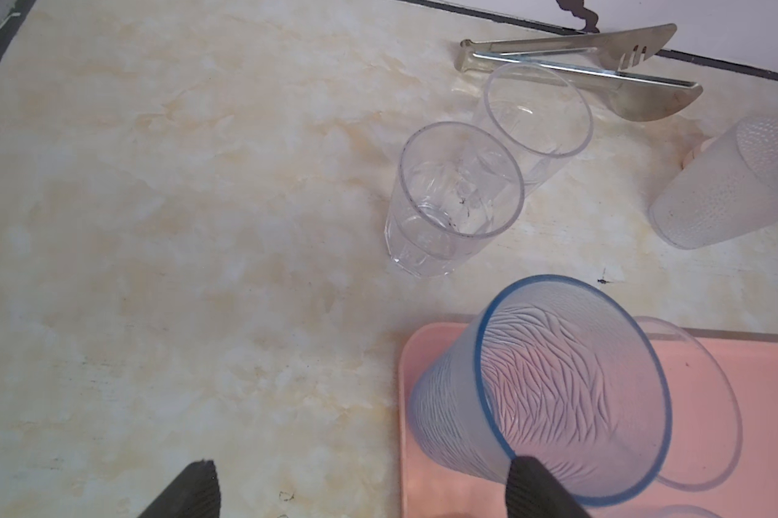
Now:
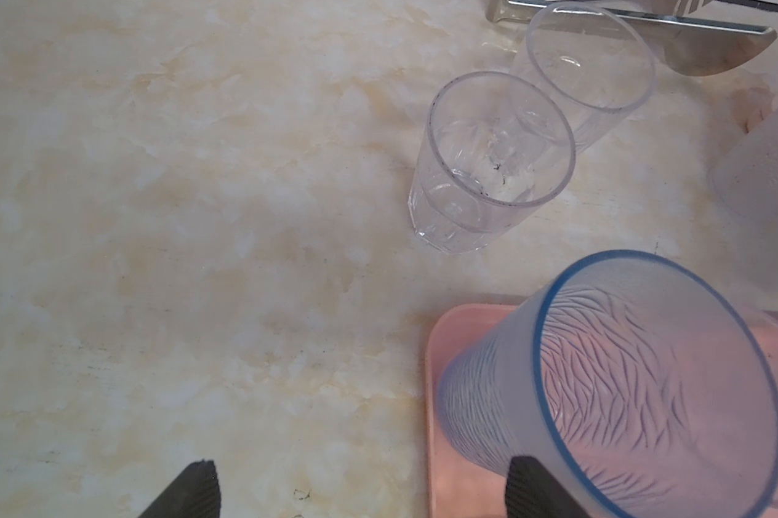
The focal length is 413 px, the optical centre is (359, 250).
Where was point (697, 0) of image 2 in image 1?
[639, 55]
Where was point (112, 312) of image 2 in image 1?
[114, 331]
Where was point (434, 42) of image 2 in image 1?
[408, 89]
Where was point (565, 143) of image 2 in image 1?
[517, 183]
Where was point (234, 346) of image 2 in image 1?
[226, 361]
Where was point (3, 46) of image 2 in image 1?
[15, 87]
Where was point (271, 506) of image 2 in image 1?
[258, 507]
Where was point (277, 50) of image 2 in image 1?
[267, 94]
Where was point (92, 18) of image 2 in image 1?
[98, 63]
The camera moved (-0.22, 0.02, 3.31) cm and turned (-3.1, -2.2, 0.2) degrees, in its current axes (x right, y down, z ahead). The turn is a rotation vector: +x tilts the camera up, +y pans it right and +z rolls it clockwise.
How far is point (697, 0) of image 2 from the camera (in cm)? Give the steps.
Match in image 1: (639, 55)
Lens distortion: small, but non-square pixels can throw off triangulation
Depth ≈ 40.5 cm
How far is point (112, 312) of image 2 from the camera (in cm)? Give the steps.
Match in image 1: (114, 331)
Lens distortion: small
Corrected for the turn = (114, 331) rotated by (3.1, 2.2, -0.2) degrees = (137, 307)
Shift in x = 137 - 112 = 25 px
Pixels from centre = 137 - 359 = -222 px
Depth = (focal length * move right - pixels from centre * move ahead) / shift = (413 * (-0.22) - (-222) * 3.31) / 25 = (-90.86 - (-734.82)) / 25 = 643.96 / 25 = 25.8 cm
